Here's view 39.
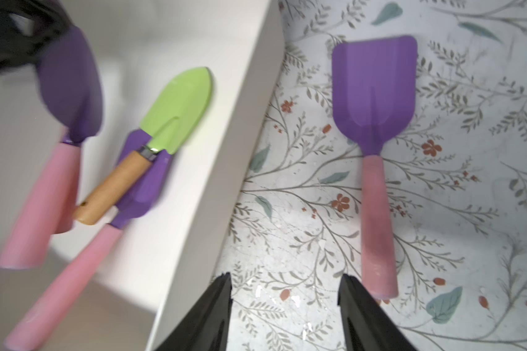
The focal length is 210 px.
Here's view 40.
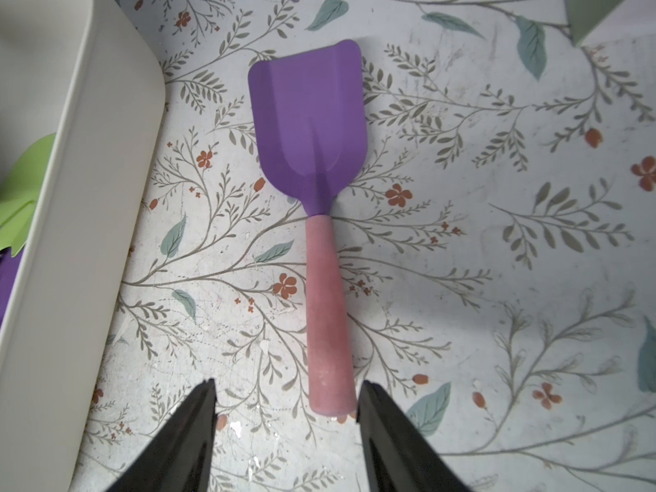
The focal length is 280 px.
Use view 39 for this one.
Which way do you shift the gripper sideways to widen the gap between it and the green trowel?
Right
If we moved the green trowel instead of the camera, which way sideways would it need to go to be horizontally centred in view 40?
Right
